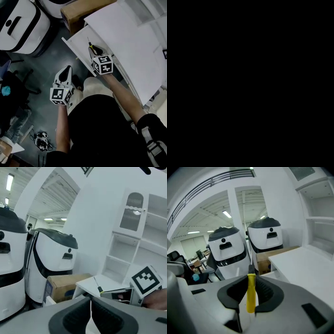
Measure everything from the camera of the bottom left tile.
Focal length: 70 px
Operator: How far back from the lens is pixel 30,219? Reply in plain English.
Robot: Maybe 4857 millimeters.
Operator: Does pixel 68,263 fall at a range of less than 400 millimeters from the camera?
Robot: no
Operator: So how far is pixel 68,263 from pixel 30,219? Reply in plain English.
Robot: About 6113 millimeters.
Operator: Does the camera see pixel 78,236 from a shorter distance than pixel 112,258?
Robot: no
Operator: Along the optical axis, what's the offset from pixel 119,292 to pixel 114,280? Reply in plain English.
Robot: Pixel 114,280 is farther by 581 millimeters.
Operator: what depth is pixel 140,206 at
Reply in plain English.
Robot: Depth: 621 millimeters.
